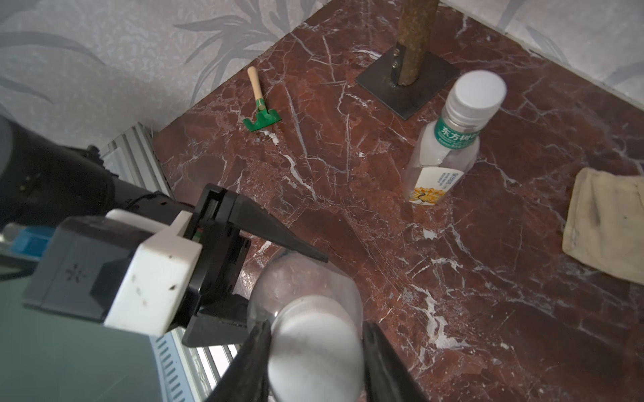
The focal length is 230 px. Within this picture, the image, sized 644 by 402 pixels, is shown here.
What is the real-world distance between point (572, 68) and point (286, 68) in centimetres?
54.3

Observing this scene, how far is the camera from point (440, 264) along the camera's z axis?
0.34 metres

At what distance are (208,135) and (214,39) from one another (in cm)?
23.0

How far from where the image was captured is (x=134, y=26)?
458 millimetres

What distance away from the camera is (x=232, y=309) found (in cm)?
17.6

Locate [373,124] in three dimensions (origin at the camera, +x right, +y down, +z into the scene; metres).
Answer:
(0.113, -0.141, 0.438)

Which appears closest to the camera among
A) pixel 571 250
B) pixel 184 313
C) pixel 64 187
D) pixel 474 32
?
pixel 64 187

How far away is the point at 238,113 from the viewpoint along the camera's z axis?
0.52 m

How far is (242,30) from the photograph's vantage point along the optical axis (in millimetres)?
569

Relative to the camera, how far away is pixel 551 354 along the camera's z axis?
0.931ft

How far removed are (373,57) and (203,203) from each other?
0.49 metres

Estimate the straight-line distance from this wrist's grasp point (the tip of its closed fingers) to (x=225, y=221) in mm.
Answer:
101

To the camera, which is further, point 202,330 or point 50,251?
point 202,330

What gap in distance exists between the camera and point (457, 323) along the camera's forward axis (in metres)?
0.31

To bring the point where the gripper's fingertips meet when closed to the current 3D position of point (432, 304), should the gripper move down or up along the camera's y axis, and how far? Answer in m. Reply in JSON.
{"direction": "down", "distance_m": 0.087}

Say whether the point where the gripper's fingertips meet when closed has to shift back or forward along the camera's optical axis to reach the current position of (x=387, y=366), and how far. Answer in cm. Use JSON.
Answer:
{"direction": "back", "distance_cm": 2.7}

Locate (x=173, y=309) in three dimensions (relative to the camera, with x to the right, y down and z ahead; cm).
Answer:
(-5.7, 4.0, 9.1)

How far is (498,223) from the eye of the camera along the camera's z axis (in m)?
0.34

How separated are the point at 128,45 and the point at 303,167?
440 mm

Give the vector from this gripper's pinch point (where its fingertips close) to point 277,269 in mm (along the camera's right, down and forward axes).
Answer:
(-24, -11, 50)

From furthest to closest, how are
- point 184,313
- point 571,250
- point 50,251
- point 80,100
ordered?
point 80,100, point 571,250, point 184,313, point 50,251

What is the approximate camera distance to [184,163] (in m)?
0.51

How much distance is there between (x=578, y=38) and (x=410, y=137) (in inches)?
12.40

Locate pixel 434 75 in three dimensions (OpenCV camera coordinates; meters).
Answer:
(0.234, -0.232, 0.440)

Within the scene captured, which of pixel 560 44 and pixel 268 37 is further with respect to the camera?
pixel 268 37

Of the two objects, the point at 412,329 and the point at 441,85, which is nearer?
the point at 412,329

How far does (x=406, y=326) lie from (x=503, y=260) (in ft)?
0.54
